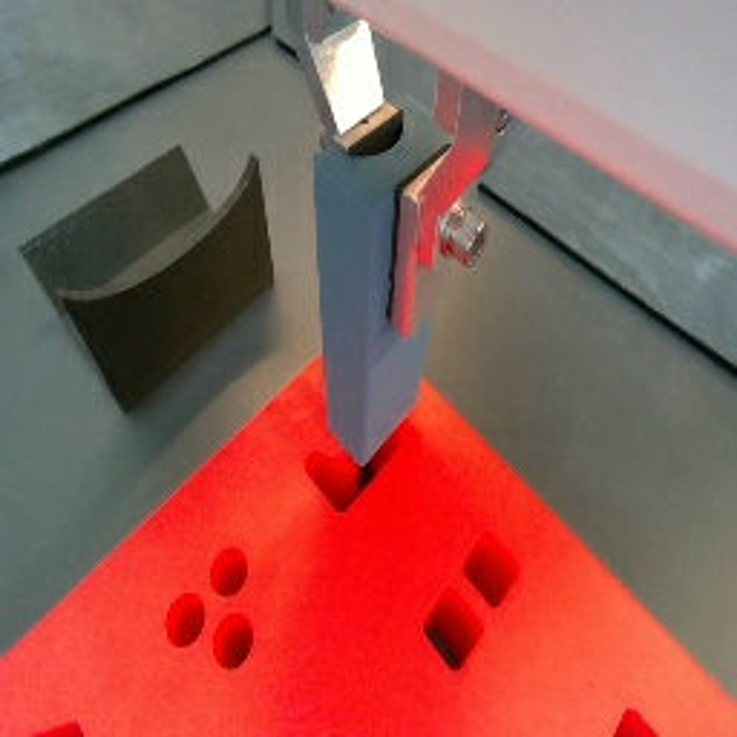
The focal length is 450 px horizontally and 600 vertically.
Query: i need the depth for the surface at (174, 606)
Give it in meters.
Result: About 0.175 m
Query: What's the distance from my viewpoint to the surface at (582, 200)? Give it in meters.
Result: About 0.330 m
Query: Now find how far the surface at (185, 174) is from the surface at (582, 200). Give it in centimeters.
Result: About 29.3 cm
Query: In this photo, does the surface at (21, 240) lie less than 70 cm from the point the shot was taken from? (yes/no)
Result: Yes
